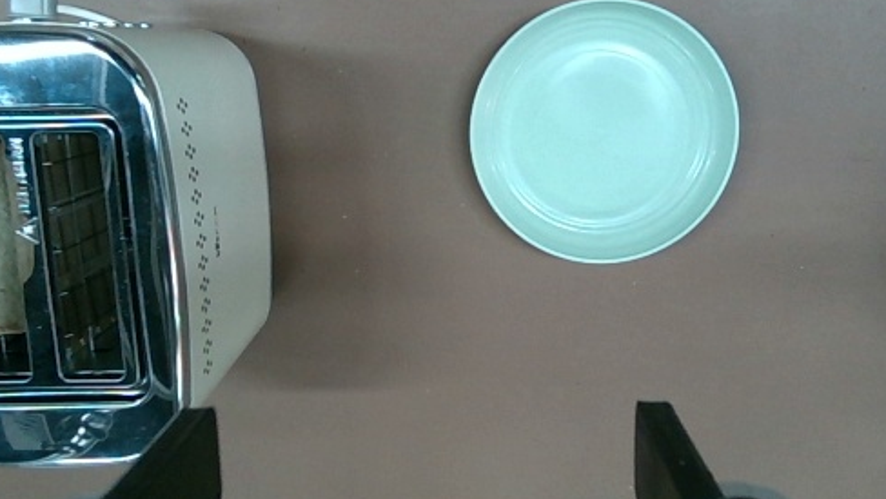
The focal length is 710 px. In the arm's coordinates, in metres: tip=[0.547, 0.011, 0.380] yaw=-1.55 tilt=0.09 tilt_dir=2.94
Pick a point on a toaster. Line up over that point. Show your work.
Toaster: at (126, 124)
Spot straight below the gripper: (472, 152)
Offset right in the picture ≈ -0.175 m
Offset up in the picture ≈ 0.045 m
Picture right, in the arm's axes = (cos(yaw), sin(yaw)) = (cos(-1.55), sin(-1.55)) = (0.021, -1.000)
Picture up, in the arm's axes = (-sin(yaw), cos(yaw)) = (1.000, 0.021)
Move = offset right × picture right + offset up × picture up = -0.175 × (0.021, -1.000) + 0.045 × (1.000, 0.021) = (0.041, 0.176) m
New position = tip + move = (0.547, 0.011) + (0.041, 0.176) = (0.588, 0.187) m
Length of the move = √(0.041² + 0.176²) = 0.181 m
Lined up already (within 0.02 m)? 0.181 ≥ 0.02, so no
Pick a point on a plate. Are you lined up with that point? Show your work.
Plate: at (605, 118)
Spot straight below the gripper: (472, 152)
Offset right in the picture ≈ 0.100 m
Offset up in the picture ≈ 0.021 m
Picture right, in the arm's axes = (cos(yaw), sin(yaw)) = (cos(-1.55), sin(-1.55)) = (0.021, -1.000)
Picture up, in the arm's axes = (-sin(yaw), cos(yaw)) = (1.000, 0.021)
Move = offset right × picture right + offset up × picture up = 0.100 × (0.021, -1.000) + 0.021 × (1.000, 0.021) = (0.023, -0.100) m
New position = tip + move = (0.547, 0.011) + (0.023, -0.100) = (0.570, -0.089) m
Length of the move = √(0.023² + (-0.100)²) = 0.103 m
Lined up (within 0.02 m)? 0.103 ≥ 0.02, so no
